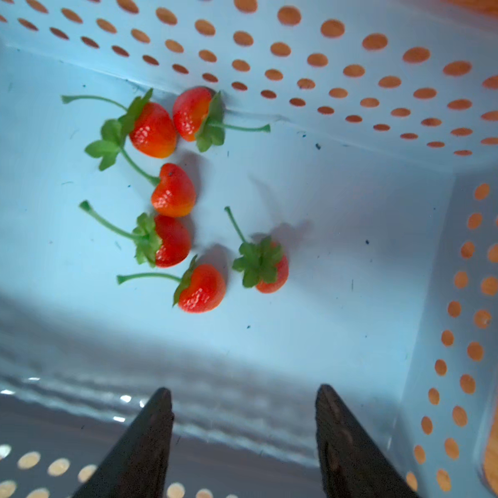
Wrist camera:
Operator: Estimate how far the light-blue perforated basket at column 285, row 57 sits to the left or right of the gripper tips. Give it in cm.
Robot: Roughly 1.4cm right.
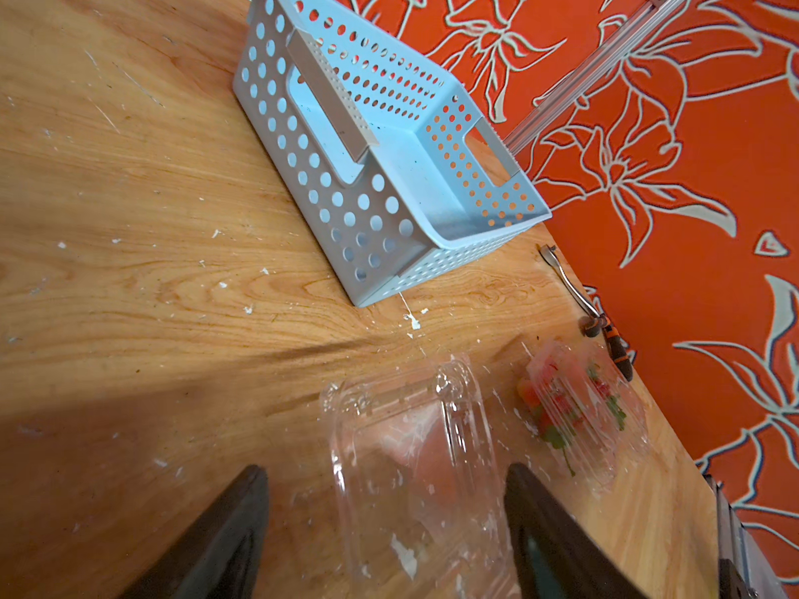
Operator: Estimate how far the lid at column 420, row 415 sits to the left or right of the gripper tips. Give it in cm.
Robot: Roughly 2.3cm right.
